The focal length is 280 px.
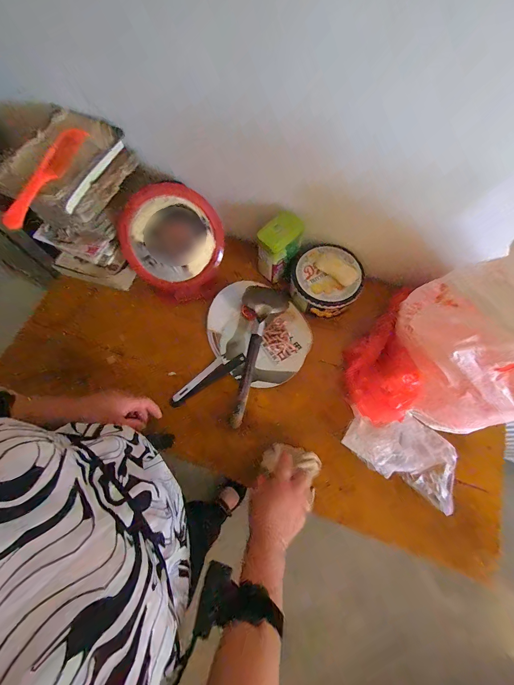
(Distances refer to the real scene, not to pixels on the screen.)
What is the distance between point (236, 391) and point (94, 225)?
1.374 feet

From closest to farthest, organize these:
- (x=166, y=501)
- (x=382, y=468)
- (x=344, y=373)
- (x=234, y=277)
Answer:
(x=166, y=501)
(x=382, y=468)
(x=344, y=373)
(x=234, y=277)

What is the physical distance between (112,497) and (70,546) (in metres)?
0.07

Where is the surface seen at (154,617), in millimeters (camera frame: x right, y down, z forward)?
(-76, 204, 207)

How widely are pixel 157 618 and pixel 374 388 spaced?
0.44 m

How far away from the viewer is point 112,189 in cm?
53.0

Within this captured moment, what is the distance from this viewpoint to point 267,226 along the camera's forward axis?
55.7cm

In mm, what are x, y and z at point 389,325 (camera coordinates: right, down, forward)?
(256, -32, 540)

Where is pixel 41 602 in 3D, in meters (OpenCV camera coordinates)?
(-0.127, 0.154, 0.166)

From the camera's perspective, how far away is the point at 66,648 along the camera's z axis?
0.16 m

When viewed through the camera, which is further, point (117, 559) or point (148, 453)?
point (148, 453)

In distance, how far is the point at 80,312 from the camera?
62.2 cm

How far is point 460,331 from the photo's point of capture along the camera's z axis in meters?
0.41

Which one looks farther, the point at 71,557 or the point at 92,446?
the point at 92,446

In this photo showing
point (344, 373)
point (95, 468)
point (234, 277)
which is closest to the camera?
point (95, 468)

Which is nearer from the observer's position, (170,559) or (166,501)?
(170,559)

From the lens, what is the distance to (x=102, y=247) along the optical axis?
0.57 metres

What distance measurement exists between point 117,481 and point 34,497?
0.313 ft

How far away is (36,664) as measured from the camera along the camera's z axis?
5.77 inches

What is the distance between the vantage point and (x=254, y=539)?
1.273 feet

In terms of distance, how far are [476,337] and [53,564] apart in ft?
1.65

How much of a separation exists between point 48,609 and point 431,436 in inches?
20.99

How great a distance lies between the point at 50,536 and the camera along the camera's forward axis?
19.0cm
